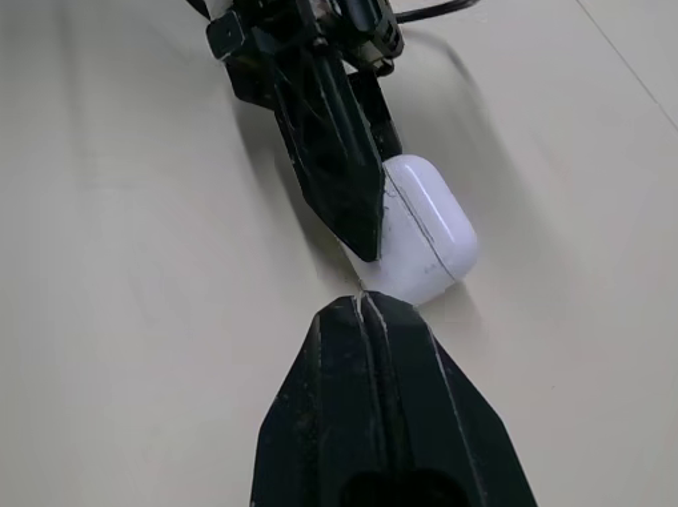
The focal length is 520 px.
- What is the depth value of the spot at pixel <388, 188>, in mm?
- Approximately 188 millimetres.
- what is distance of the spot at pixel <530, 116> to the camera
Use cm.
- Estimated at 29 centimetres.
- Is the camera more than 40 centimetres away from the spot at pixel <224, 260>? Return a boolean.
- false
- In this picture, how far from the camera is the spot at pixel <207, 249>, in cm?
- It's roughly 21 centimetres from the lens.
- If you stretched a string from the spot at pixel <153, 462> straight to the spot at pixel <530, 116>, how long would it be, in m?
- Roughly 0.25 metres.
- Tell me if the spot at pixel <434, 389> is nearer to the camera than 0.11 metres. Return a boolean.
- true
